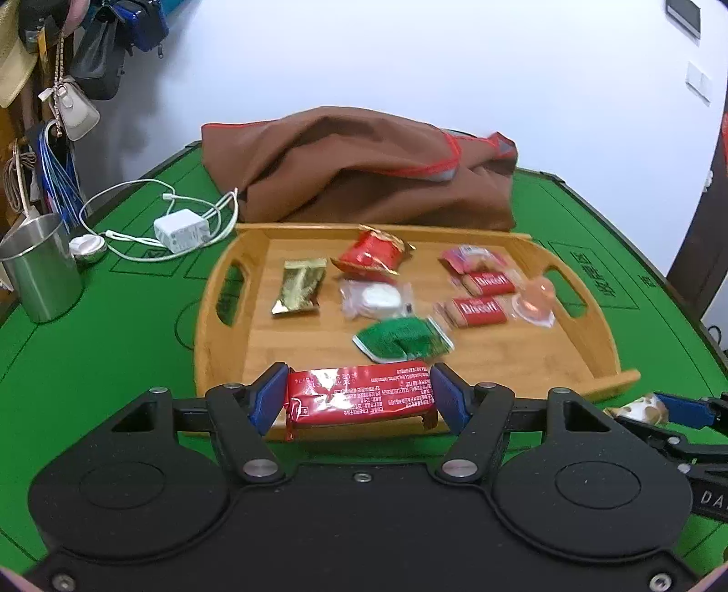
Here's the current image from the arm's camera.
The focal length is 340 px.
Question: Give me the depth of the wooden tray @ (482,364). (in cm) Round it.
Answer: Estimated at 26 centimeters.

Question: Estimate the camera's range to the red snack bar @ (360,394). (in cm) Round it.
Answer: 14 centimeters.

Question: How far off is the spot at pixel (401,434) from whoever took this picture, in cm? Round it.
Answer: I'd say 21 centimeters.

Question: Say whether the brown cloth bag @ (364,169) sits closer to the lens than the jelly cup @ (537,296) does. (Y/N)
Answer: N

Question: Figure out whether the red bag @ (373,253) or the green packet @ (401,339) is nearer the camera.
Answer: the green packet

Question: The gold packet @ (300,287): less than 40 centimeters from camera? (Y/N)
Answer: Y

